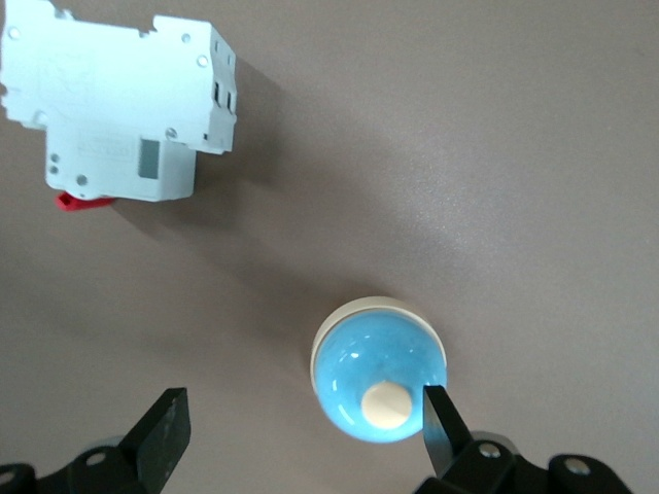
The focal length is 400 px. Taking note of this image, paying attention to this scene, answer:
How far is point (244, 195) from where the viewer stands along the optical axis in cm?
18.4

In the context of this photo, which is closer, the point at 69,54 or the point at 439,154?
the point at 69,54

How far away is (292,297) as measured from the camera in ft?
0.630

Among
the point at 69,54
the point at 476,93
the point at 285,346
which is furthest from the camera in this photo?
the point at 285,346

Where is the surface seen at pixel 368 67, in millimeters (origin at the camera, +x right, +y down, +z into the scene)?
(16, -79, 173)

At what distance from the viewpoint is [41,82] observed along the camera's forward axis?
143mm

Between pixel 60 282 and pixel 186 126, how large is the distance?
0.110 m

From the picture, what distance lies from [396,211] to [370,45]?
7.3 centimetres

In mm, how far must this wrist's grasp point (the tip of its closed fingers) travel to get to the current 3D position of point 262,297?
51

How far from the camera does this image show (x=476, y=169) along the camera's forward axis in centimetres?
18.0

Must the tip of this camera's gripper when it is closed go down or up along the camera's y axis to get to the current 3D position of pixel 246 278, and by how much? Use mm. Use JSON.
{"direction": "up", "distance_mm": 46}

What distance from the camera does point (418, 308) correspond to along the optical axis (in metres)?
0.192

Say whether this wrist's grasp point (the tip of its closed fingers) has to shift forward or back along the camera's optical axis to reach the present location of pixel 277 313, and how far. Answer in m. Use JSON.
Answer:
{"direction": "forward", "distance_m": 0.030}

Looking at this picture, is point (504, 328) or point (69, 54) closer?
point (69, 54)

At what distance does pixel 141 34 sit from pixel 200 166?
0.057 metres

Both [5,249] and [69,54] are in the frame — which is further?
[5,249]

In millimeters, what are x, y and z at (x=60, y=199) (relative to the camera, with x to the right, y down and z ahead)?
(-105, -19, 153)

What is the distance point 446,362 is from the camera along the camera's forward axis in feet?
0.643

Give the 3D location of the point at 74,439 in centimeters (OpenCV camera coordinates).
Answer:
(-13.4, 10.0, 20.6)

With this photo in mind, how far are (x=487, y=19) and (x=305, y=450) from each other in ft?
0.726

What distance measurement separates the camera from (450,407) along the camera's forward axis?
129 millimetres

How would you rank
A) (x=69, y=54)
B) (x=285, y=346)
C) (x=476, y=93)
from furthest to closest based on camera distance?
1. (x=285, y=346)
2. (x=476, y=93)
3. (x=69, y=54)

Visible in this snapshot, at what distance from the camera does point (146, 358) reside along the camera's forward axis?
19.8cm

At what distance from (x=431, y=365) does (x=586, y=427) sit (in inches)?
4.05

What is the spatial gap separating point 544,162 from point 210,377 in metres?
0.189

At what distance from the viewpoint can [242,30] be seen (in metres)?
0.171

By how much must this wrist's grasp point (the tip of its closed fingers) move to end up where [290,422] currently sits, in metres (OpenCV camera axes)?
(-0.010, 0.029, 0.040)
